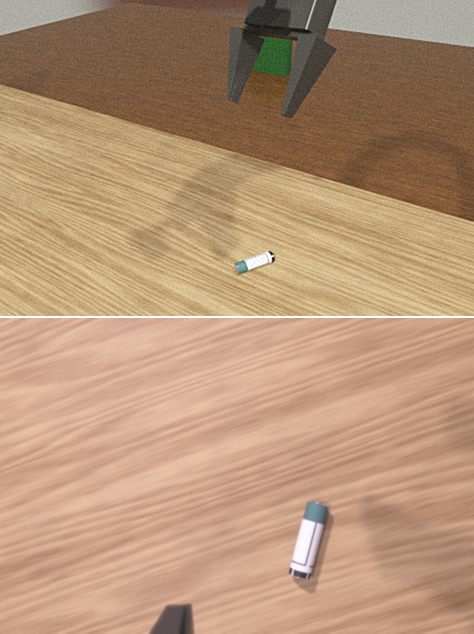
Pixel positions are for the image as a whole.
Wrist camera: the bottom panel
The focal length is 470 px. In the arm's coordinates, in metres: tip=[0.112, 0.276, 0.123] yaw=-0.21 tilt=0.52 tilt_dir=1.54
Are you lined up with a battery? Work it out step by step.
Battery: pixel (308, 540)
Where the gripper would land: (309, 540)
Offset right in the image ~ 0.000 m
Offset up in the image ~ 0.001 m
Image right, in the arm's axes = (cos(yaw), sin(yaw)) = (cos(-0.21), sin(-0.21)) = (0.978, -0.208)
Image up, in the arm's axes = (-sin(yaw), cos(yaw)) = (0.208, 0.978)
Move = offset right * image right + offset up * image up = 0.000 * (0.978, -0.208) + 0.001 * (0.208, 0.978) = (0.000, 0.001) m
New position = tip + move = (0.112, 0.276) + (0.000, 0.001) = (0.112, 0.277) m
Length of the move = sqrt(0.000**2 + 0.001**2) = 0.001 m
Lined up (within 0.02 m)? 0.001 < 0.02, so yes
